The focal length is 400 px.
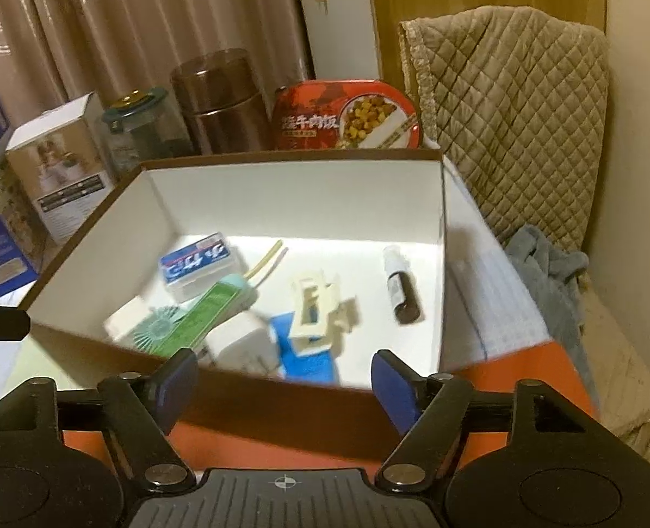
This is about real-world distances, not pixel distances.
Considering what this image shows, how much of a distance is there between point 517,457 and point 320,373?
280mm

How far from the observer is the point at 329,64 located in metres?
1.010

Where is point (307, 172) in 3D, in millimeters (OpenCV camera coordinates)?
(-17, -92, 406)

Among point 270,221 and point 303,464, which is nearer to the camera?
point 303,464

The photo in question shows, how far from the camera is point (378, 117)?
506 mm

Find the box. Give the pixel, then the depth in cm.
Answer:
[231, 376], 21.8 cm

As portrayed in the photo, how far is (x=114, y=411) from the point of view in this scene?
0.073m

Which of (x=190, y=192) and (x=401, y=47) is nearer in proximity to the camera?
(x=190, y=192)

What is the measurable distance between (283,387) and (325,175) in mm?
247

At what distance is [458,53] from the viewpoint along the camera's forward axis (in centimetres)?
53.4

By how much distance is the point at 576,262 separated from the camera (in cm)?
66.2

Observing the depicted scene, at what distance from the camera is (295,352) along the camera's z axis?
349 millimetres

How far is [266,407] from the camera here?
24.0 cm

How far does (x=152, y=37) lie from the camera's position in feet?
3.846

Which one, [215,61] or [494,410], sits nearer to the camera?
[494,410]

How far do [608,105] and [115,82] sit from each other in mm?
1476

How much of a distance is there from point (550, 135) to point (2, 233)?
0.895 meters

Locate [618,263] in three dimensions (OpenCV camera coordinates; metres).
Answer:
(0.666, 0.001, 0.743)
